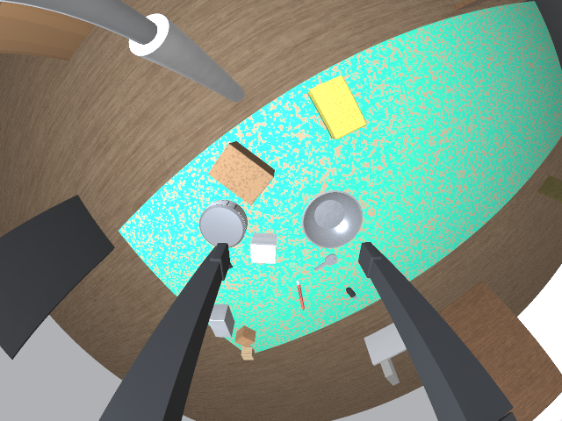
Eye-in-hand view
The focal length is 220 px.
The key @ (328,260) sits 439mm from the camera.
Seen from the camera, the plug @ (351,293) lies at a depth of 462mm.
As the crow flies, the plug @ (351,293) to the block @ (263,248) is 240mm.
